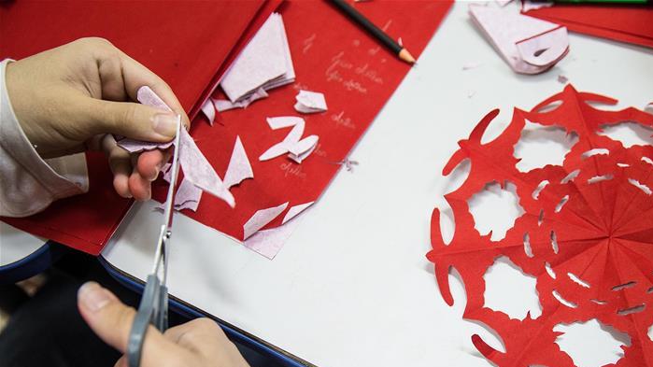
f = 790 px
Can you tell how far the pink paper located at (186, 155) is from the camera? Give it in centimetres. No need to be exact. 50 cm.
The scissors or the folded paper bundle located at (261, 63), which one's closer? The scissors.
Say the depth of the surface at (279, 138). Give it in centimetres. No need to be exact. 54 cm.
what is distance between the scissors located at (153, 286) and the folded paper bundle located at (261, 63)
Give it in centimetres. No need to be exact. 21 cm.
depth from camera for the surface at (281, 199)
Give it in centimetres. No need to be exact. 52 cm.
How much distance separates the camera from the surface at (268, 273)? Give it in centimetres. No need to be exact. 50 cm.
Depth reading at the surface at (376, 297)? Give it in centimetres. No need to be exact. 49 cm.
